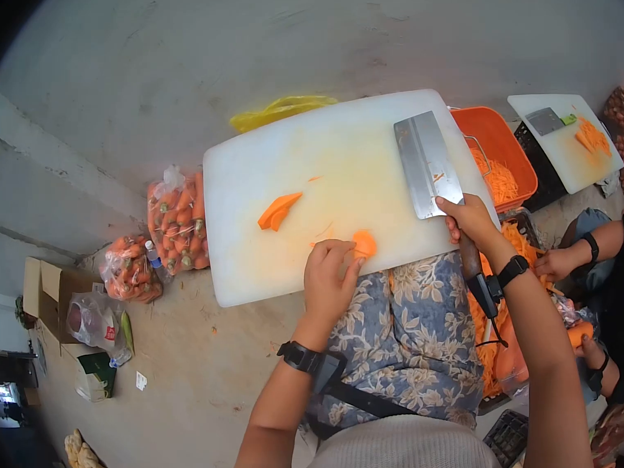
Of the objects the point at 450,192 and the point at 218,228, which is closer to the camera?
the point at 450,192

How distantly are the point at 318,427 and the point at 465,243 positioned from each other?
0.41m

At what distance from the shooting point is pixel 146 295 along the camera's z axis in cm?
84.9

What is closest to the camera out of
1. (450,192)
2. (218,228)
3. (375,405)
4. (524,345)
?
(524,345)

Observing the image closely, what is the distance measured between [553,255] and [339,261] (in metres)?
0.49

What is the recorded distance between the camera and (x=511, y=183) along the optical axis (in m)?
0.56

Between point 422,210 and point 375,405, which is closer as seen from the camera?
point 375,405

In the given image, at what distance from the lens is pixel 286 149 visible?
1.599 ft

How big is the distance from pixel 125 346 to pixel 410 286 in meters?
1.27

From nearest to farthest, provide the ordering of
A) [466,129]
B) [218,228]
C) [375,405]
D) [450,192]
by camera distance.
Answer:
[375,405]
[450,192]
[218,228]
[466,129]

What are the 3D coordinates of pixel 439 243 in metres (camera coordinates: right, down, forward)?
(0.224, 0.014, 0.405)

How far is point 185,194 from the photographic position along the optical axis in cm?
75.1

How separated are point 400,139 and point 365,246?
220 millimetres

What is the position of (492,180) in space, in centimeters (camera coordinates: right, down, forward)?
(52.8, -17.1, 59.8)

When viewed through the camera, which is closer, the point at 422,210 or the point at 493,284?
the point at 493,284

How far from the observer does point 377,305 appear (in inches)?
16.28

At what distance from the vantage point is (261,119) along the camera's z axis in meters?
0.69

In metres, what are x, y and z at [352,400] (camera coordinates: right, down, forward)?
(0.062, 0.273, 0.347)

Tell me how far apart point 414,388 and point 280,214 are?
0.38 meters

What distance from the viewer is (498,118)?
518 millimetres

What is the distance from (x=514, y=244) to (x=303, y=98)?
72.5cm

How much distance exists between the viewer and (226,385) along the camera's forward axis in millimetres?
806

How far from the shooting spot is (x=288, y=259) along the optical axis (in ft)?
1.44
